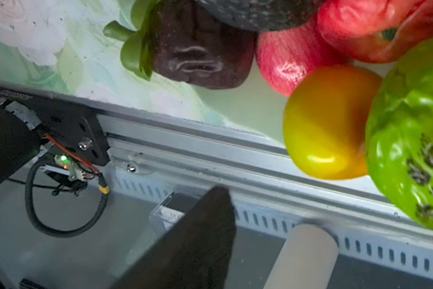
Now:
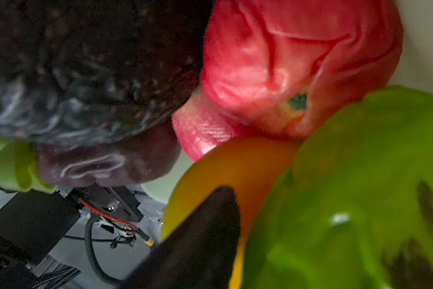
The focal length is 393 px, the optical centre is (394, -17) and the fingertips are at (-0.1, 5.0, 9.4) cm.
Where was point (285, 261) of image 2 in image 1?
[416, 100]
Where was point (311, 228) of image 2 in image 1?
[432, 82]
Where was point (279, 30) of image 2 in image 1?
out of view
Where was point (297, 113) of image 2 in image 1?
[384, 41]
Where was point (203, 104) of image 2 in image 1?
[305, 30]
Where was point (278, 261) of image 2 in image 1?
[412, 101]
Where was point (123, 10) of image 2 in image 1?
out of view
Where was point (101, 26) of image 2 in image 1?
out of view
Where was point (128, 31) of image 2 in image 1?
out of view
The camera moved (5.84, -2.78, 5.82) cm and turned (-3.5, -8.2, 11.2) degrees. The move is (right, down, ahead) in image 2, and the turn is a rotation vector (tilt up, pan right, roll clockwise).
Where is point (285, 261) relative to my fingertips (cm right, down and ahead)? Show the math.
In image 1: (416, 100)
Lens distortion: small
With the camera's turn undone = (416, 100) rotated by (3.5, 8.2, -11.2) degrees = (492, 65)
Shift in x = 492 - 285 = 207 px
Pixels from centre = 492 - 394 = 98 px
Depth = (focal length · move right - pixels from centre · move ahead) / shift = (393 · 5.84 - 98 · 5.82) / 207 = (2295.12 - 570.36) / 207 = 1724.76 / 207 = 8.3 cm
Right of the camera ≈ -2.3 cm
Down from the camera ≈ 5.5 cm
Offset = (right, down, depth) - fingertips = (-2.3, 5.5, 8.3) - (-0.1, 5.0, 9.4) = (-2.2, 0.5, -1.1) cm
Would closing now pinch that exact spot? maybe
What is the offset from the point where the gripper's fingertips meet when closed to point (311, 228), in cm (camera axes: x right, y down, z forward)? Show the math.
In image 1: (432, 82)
Lens distortion: small
With the camera's turn undone = (432, 82) rotated by (3.5, 8.2, -11.2) degrees = (505, 44)
Shift in x = 505 - 311 = 194 px
Pixels from centre = 505 - 394 = 111 px
Depth = (focal length · move right - pixels from centre · move ahead) / shift = (393 · 5.84 - 111 · 5.82) / 194 = (2295.12 - 646.02) / 194 = 1649.1 / 194 = 8.5 cm
Right of the camera ≈ -1.8 cm
Down from the camera ≈ 4.9 cm
Offset = (right, down, depth) - fingertips = (-1.8, 4.9, 8.5) - (-0.1, 5.0, 9.4) = (-1.7, -0.1, -0.9) cm
Would closing now pinch that exact spot? yes
